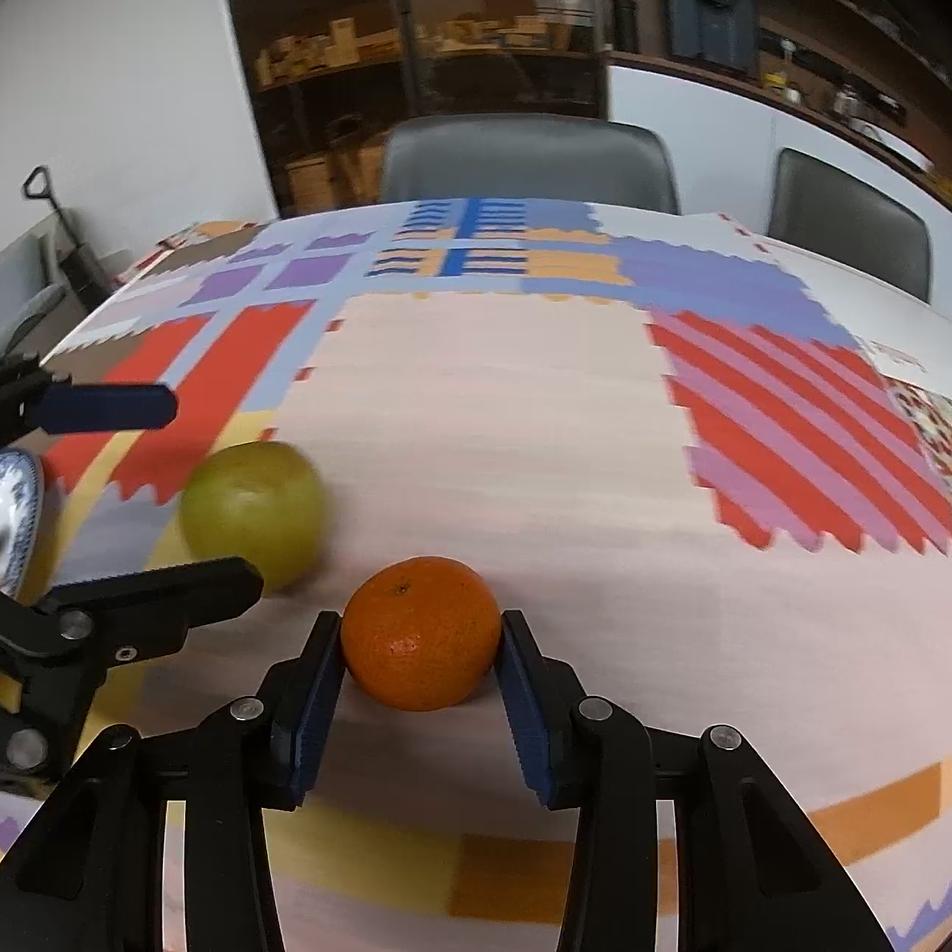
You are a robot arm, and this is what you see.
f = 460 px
Query: Which way does the mandarin at 422,626 slide in the picture if it's pulled away from the green fruit at 254,500, left or right?
Result: Right.
Query: Suppose a gust pushed the green fruit at 254,500 leftward in the camera's view. Would that bring it nearer to the mandarin at 422,626 side to side?
Result: No.
